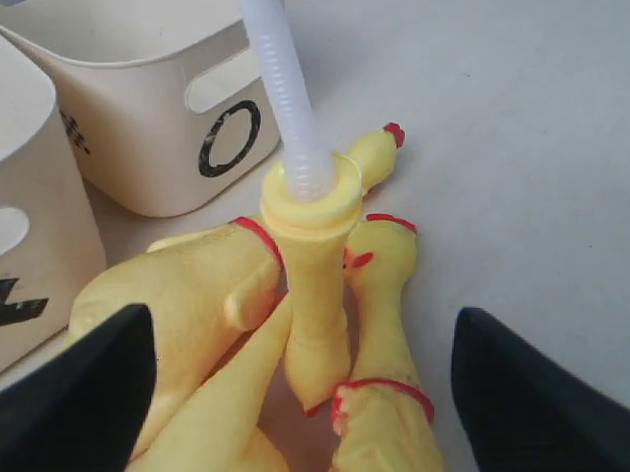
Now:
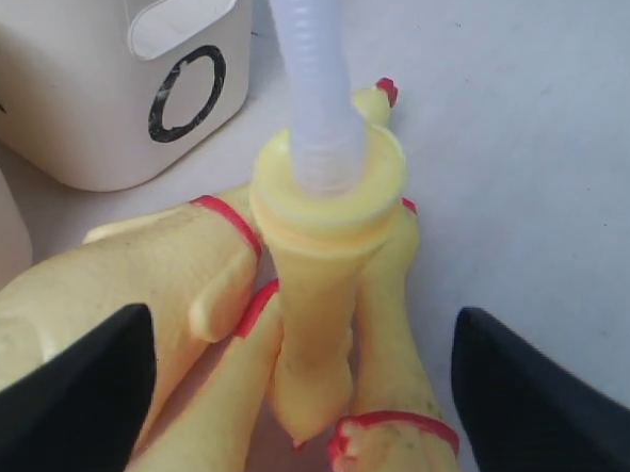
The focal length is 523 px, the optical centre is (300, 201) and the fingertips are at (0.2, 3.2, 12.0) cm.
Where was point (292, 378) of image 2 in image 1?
[298, 349]
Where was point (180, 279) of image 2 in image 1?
[218, 278]
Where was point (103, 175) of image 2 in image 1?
[162, 203]
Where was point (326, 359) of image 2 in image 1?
[323, 334]
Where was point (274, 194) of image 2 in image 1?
[275, 201]
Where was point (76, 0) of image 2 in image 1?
[147, 72]
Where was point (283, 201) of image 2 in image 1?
[278, 203]
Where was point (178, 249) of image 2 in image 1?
[218, 256]
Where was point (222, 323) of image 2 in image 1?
[251, 315]
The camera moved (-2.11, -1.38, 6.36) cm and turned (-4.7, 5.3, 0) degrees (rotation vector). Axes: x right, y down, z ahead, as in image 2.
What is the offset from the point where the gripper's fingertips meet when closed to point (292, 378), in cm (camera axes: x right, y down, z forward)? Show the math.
In image 1: (298, 349)
Lens distortion: small
Without the rotation = (298, 349) rotated by (4.7, -5.3, 0) degrees = (250, 304)
Shift in y = 304 - 378 = -74 px
Pixels from centre = 304 - 201 = 103 px
Depth = (focal length * move down - pixels from centre * move ahead) / shift = (523 * (-1.38) - 103 * 6.36) / (-74) = (-721.74 - 655.08) / (-74) = -1376.82 / (-74) = 18.6 cm
Right of the camera = (x - centre x) * depth / focal length = (292 - 300) * 18.6 / 523 = -0.3 cm
Down from the camera = (y - centre y) * depth / focal length = (378 - 201) * 18.6 / 523 = 6.3 cm
Offset = (right, down, depth) - fingertips = (-0.3, 6.3, 18.6) - (0.2, 3.2, 12.0) = (-0.5, 3.1, 6.6) cm
Is that point where the fingertips would close? no
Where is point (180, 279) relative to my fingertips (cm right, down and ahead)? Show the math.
In image 1: (218, 278)
Lens distortion: small
Without the rotation = (218, 278) rotated by (4.7, -5.3, 0) degrees = (168, 236)
Shift in y = 236 - 279 = -43 px
Pixels from centre = 236 - 201 = 35 px
Depth = (focal length * move down - pixels from centre * move ahead) / shift = (523 * (-1.38) - 35 * 6.36) / (-43) = (-721.74 - 222.6) / (-43) = -944.34 / (-43) = 22.0 cm
Right of the camera = (x - centre x) * depth / focal length = (180 - 300) * 22.0 / 523 = -5.0 cm
Down from the camera = (y - centre y) * depth / focal length = (279 - 201) * 22.0 / 523 = 3.3 cm
Offset = (right, down, depth) - fingertips = (-5.0, 3.3, 22.0) - (0.2, 3.2, 12.0) = (-5.2, 0.1, 10.0) cm
Is that point where the fingertips would close? no
